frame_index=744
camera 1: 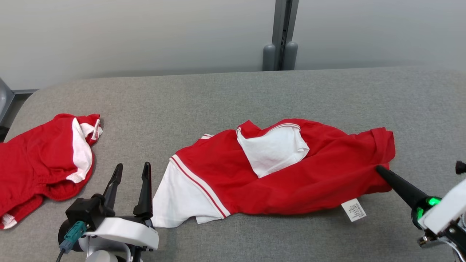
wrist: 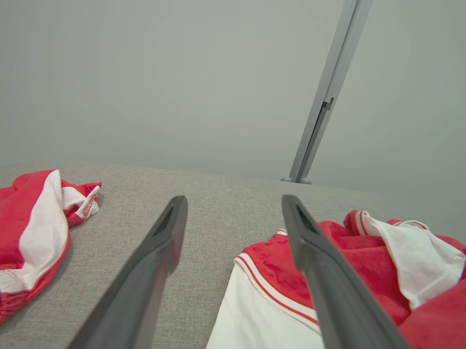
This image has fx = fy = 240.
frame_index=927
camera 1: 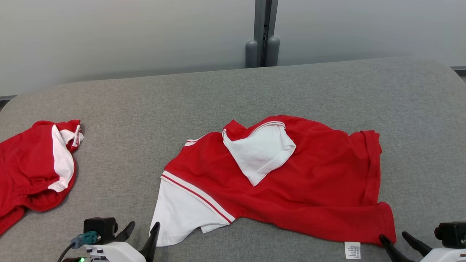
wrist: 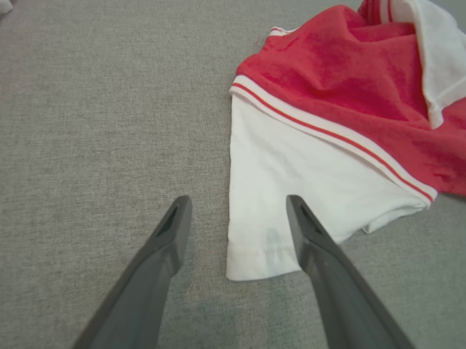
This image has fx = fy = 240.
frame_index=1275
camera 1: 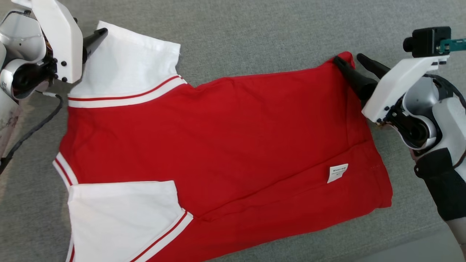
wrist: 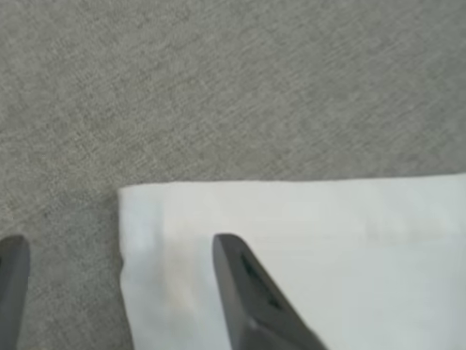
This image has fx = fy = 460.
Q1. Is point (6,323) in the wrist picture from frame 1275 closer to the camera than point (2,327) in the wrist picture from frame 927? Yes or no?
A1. yes

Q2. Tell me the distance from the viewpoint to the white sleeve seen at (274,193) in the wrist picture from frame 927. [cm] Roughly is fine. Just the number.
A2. 14

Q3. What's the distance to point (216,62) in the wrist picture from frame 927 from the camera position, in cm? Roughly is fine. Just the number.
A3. 19

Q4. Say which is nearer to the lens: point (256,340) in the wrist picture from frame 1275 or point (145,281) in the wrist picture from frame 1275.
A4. point (256,340) in the wrist picture from frame 1275

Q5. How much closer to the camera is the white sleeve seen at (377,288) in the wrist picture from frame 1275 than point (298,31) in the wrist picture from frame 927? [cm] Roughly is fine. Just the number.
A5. 4

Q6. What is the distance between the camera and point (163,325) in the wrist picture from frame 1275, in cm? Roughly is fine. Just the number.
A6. 13

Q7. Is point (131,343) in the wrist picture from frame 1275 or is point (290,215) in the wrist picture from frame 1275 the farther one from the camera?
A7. point (290,215) in the wrist picture from frame 1275

